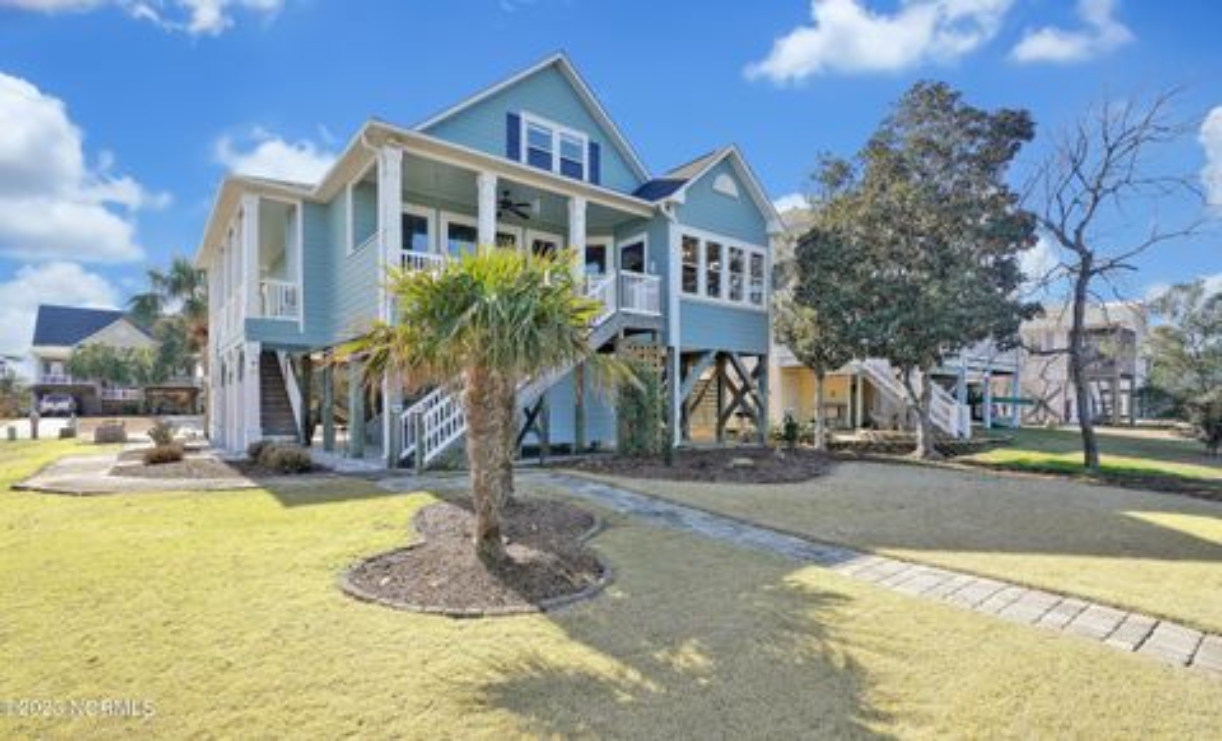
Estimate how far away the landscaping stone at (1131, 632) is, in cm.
402.0
